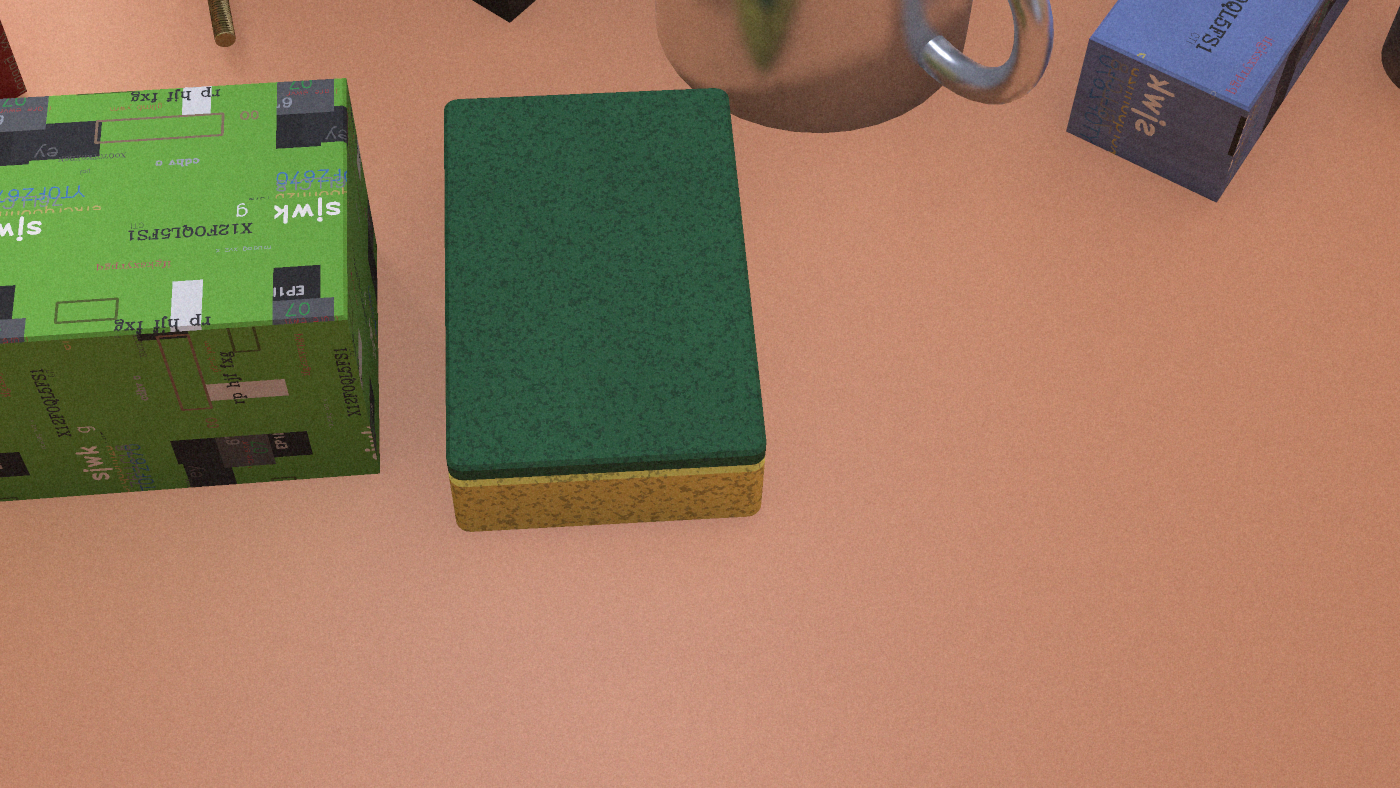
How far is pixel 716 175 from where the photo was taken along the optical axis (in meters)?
0.52

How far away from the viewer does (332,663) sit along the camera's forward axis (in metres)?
0.47

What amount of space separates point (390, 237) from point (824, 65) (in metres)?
0.12

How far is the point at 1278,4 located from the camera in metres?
0.55

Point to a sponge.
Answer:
(598, 312)

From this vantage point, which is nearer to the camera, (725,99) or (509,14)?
(725,99)

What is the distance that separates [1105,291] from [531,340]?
15.6 centimetres

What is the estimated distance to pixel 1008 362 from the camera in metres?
0.53

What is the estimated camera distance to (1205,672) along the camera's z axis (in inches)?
18.81

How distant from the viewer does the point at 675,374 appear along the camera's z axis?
485 mm

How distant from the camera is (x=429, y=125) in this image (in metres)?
0.57

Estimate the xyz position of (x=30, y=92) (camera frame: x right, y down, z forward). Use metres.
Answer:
(-0.187, -0.084, 0.571)

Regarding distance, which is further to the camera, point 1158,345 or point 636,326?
point 1158,345

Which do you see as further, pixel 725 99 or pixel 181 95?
pixel 725 99

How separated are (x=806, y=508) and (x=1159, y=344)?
10.6 cm

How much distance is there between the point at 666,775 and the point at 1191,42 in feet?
0.78

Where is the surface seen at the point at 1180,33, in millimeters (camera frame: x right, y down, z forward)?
(126, -95, 539)

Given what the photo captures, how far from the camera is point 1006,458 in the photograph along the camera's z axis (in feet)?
1.67
